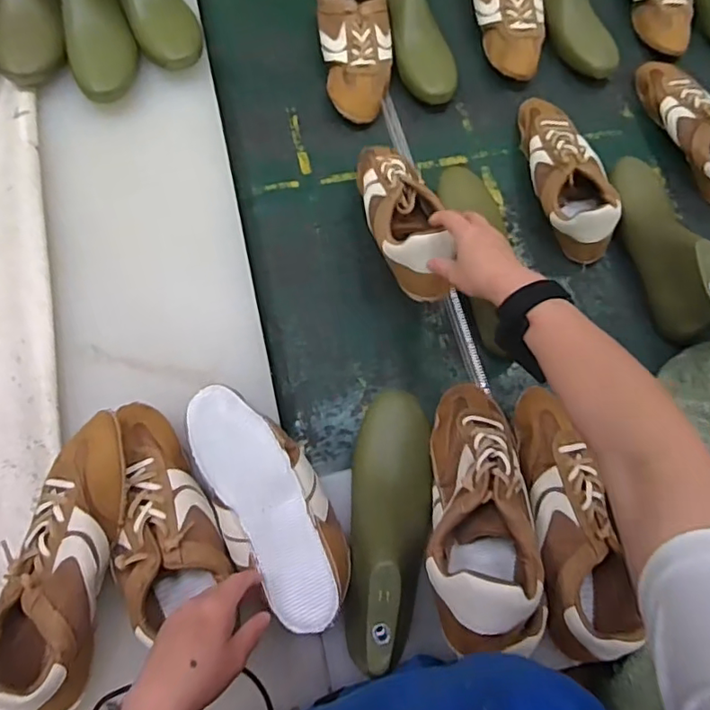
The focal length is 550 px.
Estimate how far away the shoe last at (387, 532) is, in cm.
55.7
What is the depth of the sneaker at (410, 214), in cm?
68.4
